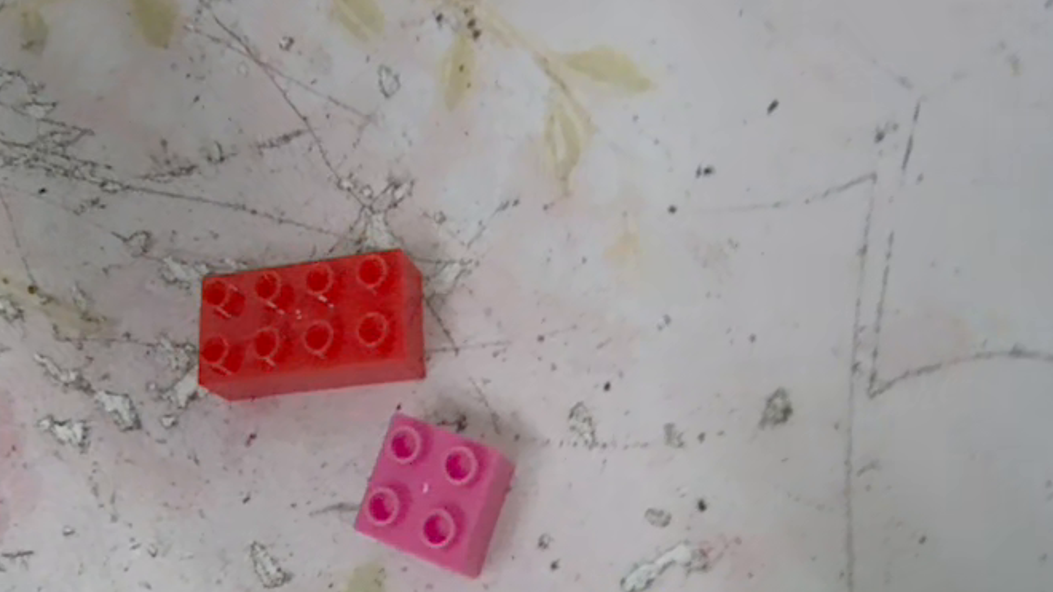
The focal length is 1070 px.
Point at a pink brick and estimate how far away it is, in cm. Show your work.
Pixel: (441, 481)
Endpoints: (373, 472), (497, 519)
Size in pixels = √((497 - 373)² + (519 - 472)²) = 133 px
Actual size ≈ 3.5 cm
Depth = focal length · actual size / size in pixels = 1070 · 3.5 / 133 = 28.2 cm
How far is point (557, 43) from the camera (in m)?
0.329
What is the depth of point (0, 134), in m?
0.386
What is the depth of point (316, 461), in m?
0.313
